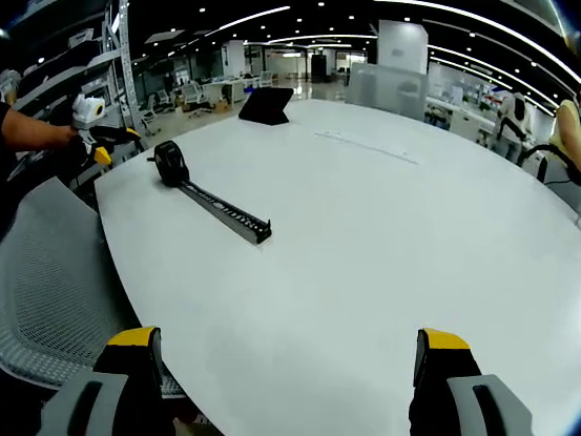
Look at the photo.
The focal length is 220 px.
1. what's the real distance the surface at (x=188, y=107) to the surface at (x=339, y=348)
5151 mm.
2. i need the depth for the surface at (x=294, y=305)
206 mm.
3. What is the depth value of the surface at (x=339, y=348)?
169 mm.
